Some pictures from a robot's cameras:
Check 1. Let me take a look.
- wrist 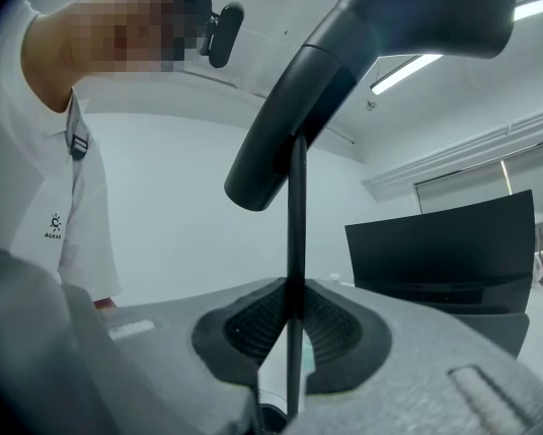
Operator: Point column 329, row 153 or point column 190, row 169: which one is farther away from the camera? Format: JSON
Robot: {"result": "point column 329, row 153"}
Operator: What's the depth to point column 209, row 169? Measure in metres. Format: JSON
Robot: {"result_m": 1.44}
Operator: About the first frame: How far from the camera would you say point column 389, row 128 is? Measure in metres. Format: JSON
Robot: {"result_m": 2.25}
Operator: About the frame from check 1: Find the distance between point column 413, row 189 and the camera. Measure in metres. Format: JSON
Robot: {"result_m": 2.15}
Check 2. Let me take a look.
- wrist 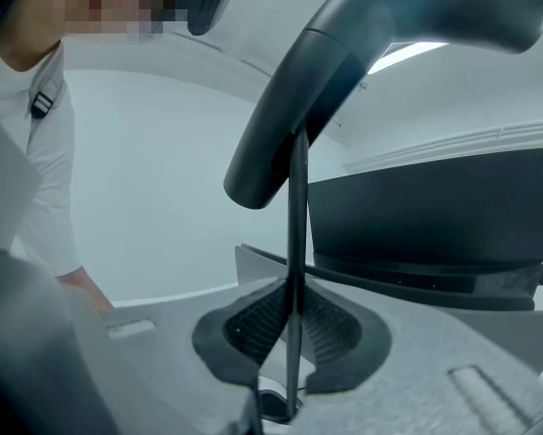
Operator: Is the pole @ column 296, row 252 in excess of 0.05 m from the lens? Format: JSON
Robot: {"result": true}
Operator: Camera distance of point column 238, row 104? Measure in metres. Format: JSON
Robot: {"result_m": 1.48}
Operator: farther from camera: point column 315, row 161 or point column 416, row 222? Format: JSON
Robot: {"result": "point column 315, row 161"}
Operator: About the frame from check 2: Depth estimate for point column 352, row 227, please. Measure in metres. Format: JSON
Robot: {"result_m": 0.37}
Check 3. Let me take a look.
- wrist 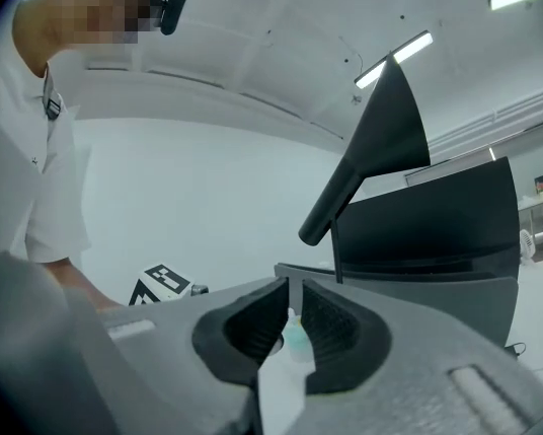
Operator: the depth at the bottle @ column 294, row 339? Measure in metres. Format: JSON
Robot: {"result_m": 0.39}
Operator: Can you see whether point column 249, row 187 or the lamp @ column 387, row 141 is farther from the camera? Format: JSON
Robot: {"result": "point column 249, row 187"}
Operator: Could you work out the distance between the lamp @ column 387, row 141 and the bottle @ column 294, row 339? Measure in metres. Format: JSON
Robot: {"result_m": 0.51}
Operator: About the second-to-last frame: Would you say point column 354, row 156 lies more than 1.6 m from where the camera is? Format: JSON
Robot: {"result": true}
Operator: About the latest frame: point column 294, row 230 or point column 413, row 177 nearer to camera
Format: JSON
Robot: {"result": "point column 294, row 230"}
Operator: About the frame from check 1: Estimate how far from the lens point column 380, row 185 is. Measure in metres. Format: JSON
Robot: {"result_m": 2.59}
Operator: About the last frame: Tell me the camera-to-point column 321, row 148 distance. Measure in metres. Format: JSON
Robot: {"result_m": 2.48}
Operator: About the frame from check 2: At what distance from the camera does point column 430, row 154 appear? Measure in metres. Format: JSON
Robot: {"result_m": 1.61}
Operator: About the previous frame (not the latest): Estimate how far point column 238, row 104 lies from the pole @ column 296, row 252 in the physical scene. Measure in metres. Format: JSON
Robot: {"result_m": 1.93}
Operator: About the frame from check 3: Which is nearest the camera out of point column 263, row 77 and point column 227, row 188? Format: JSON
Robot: {"result": "point column 227, row 188"}
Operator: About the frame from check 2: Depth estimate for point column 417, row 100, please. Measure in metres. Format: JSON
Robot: {"result_m": 1.52}
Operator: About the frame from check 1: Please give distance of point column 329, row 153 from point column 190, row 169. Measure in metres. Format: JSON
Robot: {"result_m": 2.11}
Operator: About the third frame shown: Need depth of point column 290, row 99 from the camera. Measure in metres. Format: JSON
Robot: {"result_m": 2.34}
